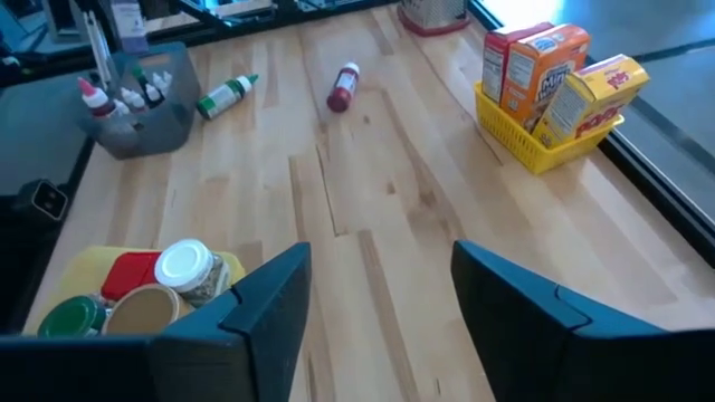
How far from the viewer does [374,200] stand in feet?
1.506

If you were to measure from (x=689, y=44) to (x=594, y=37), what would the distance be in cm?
44.0

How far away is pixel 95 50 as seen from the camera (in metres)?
0.687

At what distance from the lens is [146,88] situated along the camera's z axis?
602 millimetres

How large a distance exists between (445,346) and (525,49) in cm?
32.0

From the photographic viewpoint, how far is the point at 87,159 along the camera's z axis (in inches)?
22.97

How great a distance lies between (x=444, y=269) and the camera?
39.0 cm

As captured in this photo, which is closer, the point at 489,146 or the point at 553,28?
the point at 553,28

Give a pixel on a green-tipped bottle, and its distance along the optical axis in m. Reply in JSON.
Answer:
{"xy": [227, 95], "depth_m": 0.603}

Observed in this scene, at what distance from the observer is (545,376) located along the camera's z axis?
65mm

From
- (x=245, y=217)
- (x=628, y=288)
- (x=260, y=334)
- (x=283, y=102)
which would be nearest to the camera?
(x=260, y=334)

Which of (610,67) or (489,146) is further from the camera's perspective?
(489,146)

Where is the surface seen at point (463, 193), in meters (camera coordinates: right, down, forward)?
(0.134, -0.005, 0.450)

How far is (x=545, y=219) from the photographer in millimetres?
413

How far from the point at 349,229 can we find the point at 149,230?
10.40 inches

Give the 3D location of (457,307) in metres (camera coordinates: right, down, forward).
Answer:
(0.102, 0.109, 0.362)

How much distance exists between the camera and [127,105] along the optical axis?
0.613m

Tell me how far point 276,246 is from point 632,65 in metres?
0.423
